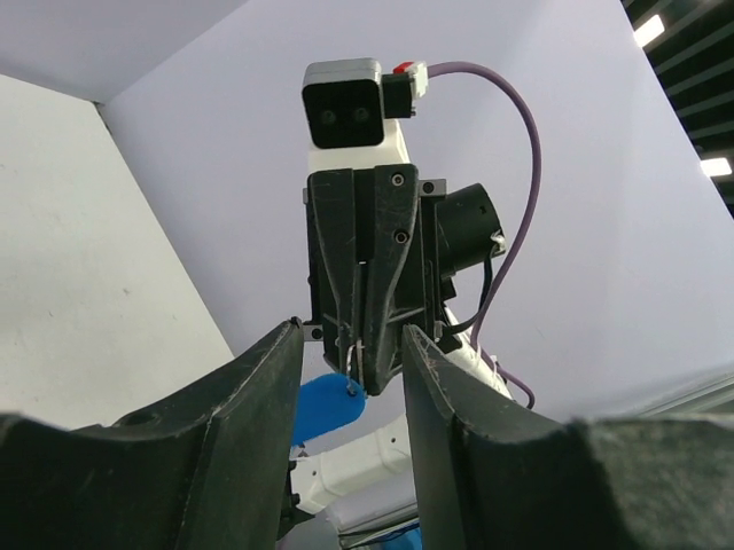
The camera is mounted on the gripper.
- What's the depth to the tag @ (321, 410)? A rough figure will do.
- Its depth is about 0.16m.
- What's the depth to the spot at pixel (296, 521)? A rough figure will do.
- Its depth is about 0.62m.
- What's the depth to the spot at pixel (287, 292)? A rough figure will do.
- Its depth is about 0.92m.
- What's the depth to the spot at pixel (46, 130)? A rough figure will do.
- Its depth is about 0.72m.
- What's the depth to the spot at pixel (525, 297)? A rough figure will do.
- Its depth is about 0.85m.
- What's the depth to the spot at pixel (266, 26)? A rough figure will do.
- Its depth is about 0.86m.
